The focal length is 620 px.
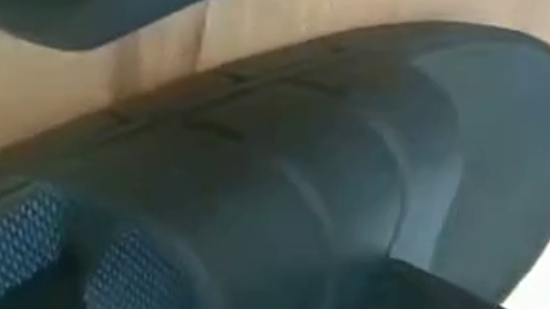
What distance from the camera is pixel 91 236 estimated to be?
8.5 cm

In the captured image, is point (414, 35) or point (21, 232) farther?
point (414, 35)

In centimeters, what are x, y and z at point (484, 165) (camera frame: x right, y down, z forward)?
(4.3, 0.3, 13.6)

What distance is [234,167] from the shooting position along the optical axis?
86 mm

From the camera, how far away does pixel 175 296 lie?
8.8 cm

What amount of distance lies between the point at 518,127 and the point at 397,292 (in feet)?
0.187

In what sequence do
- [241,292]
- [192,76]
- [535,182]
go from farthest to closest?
1. [535,182]
2. [192,76]
3. [241,292]

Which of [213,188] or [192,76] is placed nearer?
[213,188]

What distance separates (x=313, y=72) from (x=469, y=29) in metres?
0.040

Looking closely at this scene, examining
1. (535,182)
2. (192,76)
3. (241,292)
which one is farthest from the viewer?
(535,182)

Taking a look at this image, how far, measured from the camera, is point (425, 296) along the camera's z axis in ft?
0.305

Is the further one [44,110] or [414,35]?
[414,35]

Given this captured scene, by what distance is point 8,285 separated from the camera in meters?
0.083

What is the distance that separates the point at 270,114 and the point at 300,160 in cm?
1.1

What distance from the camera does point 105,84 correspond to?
0.329ft

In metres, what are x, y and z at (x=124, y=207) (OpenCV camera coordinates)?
(-0.020, 0.007, 0.079)

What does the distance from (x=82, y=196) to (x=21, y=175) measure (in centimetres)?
1.0

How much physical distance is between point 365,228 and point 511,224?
6.9cm

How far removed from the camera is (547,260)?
21.3cm

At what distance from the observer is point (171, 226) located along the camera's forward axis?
7.7 cm

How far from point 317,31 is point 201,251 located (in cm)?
6.6

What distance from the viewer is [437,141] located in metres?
0.107

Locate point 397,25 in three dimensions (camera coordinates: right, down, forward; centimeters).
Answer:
(2.5, -2.7, 13.8)
